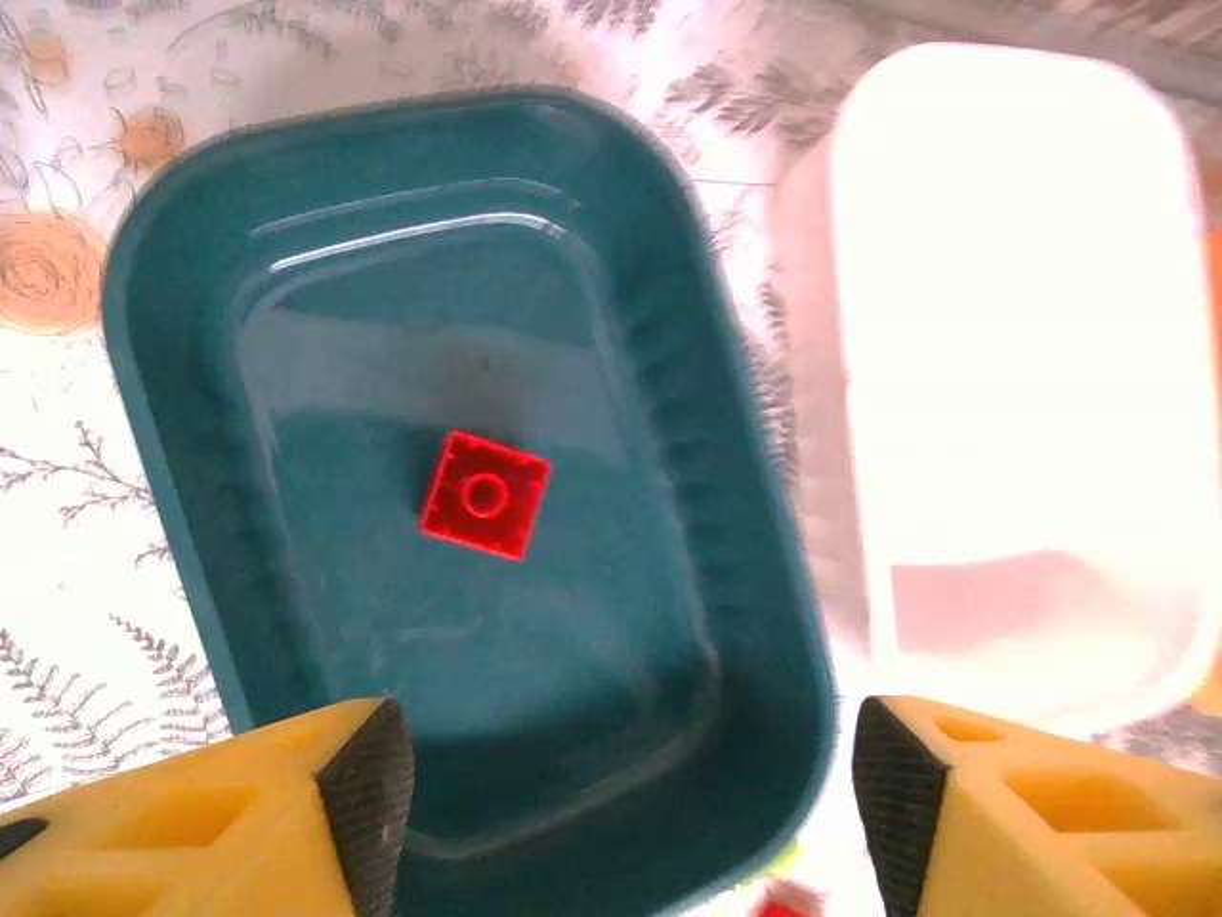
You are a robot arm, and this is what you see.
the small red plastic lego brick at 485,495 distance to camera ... 23 cm
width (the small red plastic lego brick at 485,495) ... 3 cm
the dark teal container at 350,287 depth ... 25 cm
